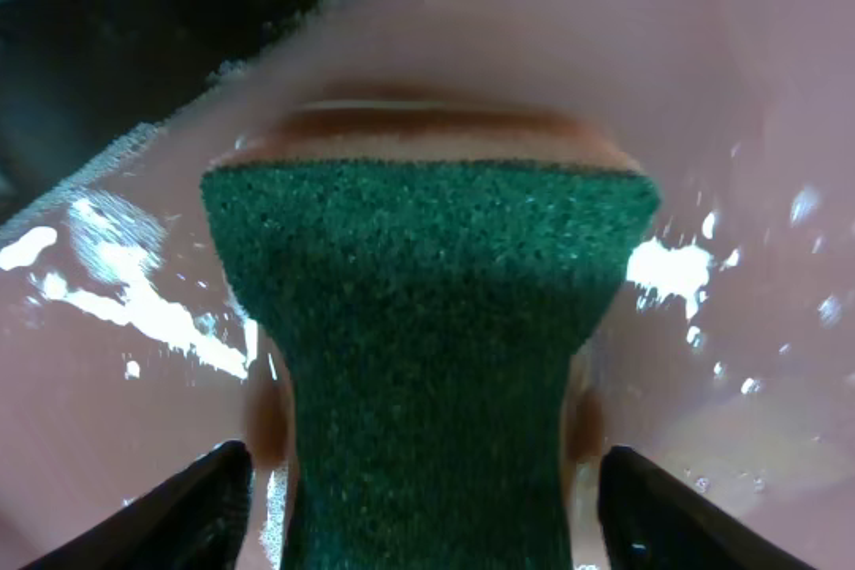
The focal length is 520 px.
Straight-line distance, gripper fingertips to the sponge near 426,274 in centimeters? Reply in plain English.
4.4 centimeters, roughly.

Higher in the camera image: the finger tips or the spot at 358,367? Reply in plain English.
In the camera image, the spot at 358,367 appears higher than the finger tips.

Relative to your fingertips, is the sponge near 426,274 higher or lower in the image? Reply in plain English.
In the image, the sponge near 426,274 appears higher than the fingertips.

